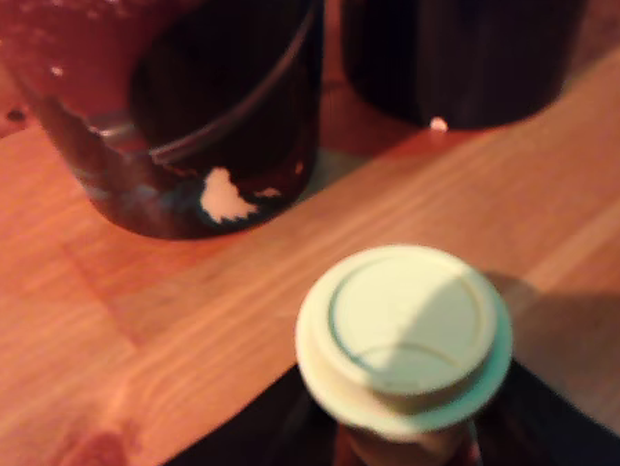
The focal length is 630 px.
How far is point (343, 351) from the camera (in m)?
0.091
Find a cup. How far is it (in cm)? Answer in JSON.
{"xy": [149, 11], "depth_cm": 11.3}
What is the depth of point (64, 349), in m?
0.148
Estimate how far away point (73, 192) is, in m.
0.180
